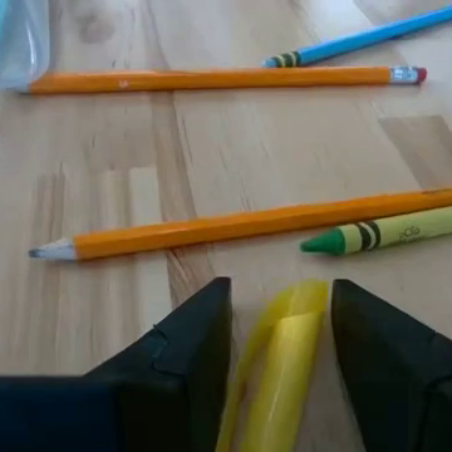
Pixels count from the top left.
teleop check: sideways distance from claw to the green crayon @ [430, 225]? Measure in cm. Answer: Maybe 4.7 cm right.
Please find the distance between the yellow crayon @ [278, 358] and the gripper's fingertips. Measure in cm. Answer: Distance is 1.9 cm.
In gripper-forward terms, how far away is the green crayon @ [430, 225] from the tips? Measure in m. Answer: 0.025 m.
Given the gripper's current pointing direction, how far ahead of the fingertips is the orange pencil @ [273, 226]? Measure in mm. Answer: Approx. 20 mm.
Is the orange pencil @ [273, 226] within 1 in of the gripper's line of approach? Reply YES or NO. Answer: YES
